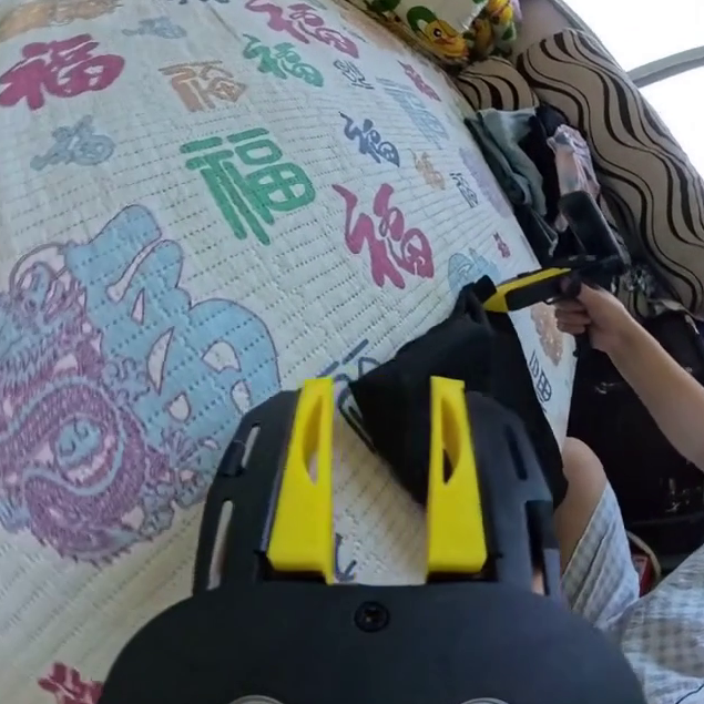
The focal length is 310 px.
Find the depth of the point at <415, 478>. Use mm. 205 millimeters.
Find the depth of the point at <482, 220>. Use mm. 460 millimeters.
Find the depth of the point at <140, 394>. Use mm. 144 millimeters.
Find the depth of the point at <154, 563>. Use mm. 121 millimeters.
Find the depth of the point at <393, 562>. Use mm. 204 millimeters.
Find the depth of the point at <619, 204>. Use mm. 697 millimeters.
